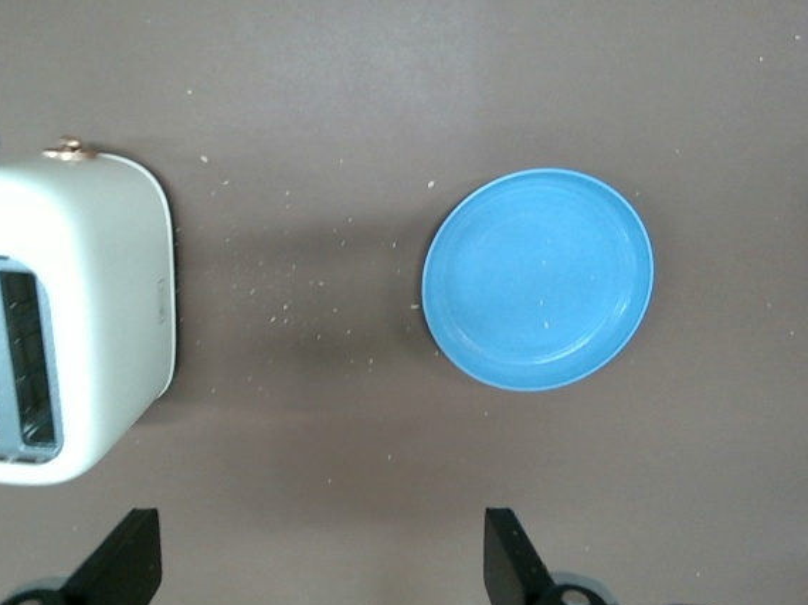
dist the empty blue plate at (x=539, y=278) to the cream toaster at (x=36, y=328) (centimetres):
40.4
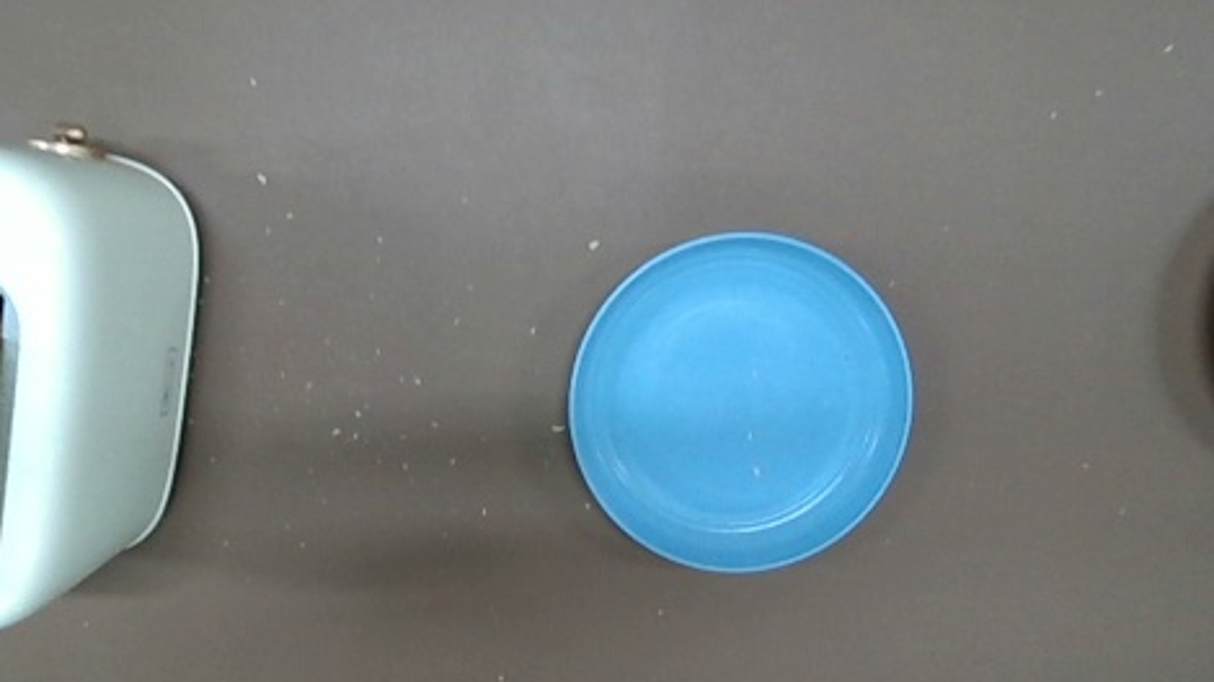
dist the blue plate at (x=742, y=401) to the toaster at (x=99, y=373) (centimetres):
35.0
